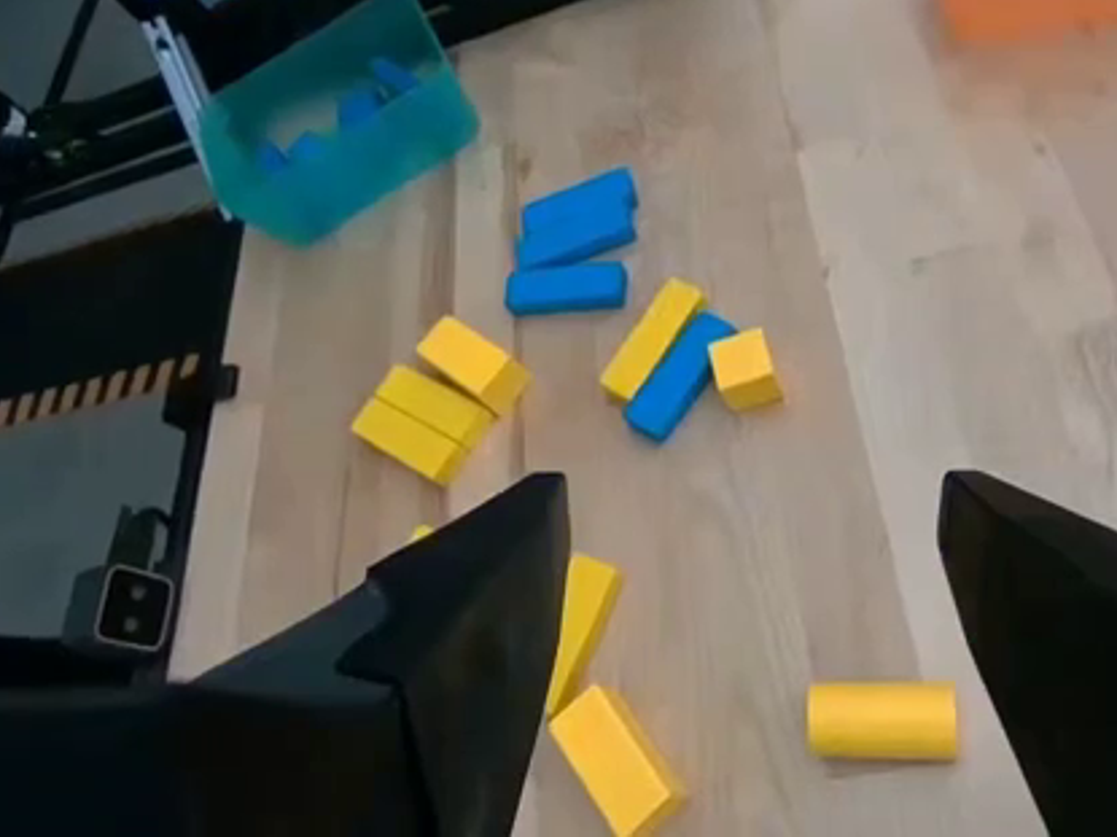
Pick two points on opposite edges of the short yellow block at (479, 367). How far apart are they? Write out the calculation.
True size ≈ 6.6 cm
Edges: (431, 331), (517, 396)
Size in the image = sqrt((517 - 431)^2 + (396 - 331)^2) = 108 px
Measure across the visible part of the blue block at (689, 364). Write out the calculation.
True size ≈ 7.7 cm
Edges: (641, 431), (722, 320)
Size in the image = sqrt((722 - 641)^2 + (431 - 320)^2) = 137 px
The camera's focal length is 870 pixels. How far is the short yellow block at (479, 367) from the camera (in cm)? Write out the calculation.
Distance = focal length * true size / size in the image = 870 * 6.6 / 108 = 53.2 cm
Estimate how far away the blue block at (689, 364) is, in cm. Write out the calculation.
Distance = focal length * true size / size in the image = 870 * 7.7 / 137 = 48.9 cm
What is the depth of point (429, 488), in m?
0.504
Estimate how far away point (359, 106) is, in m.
0.661
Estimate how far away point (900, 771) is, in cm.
36.8
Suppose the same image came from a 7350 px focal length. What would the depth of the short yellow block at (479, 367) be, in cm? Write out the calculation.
Distance = focal length * true size / size in the image = 7350 * 6.6 / 108 = 449.2 cm
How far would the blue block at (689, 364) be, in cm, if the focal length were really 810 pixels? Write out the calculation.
Distance = focal length * true size / size in the image = 810 * 7.7 / 137 = 45.5 cm
